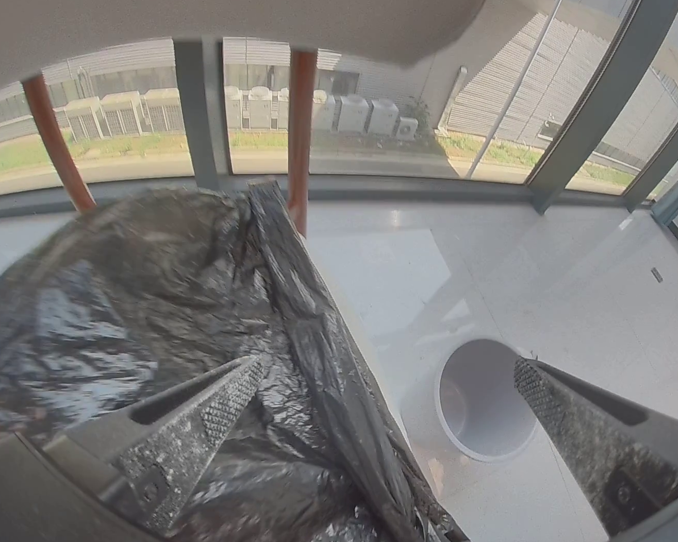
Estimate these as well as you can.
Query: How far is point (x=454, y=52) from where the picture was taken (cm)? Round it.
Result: From the viewpoint of this photo, point (x=454, y=52) is 57 cm away.
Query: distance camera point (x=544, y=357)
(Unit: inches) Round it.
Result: Seen from the camera, point (x=544, y=357) lies at a depth of 29 in.
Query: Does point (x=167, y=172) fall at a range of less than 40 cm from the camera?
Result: no
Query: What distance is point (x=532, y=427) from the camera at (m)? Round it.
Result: Measured from the camera, point (x=532, y=427) is 0.37 m away.
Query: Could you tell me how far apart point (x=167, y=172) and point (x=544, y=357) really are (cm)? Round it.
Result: Measured point to point, point (x=167, y=172) and point (x=544, y=357) are 133 cm apart.
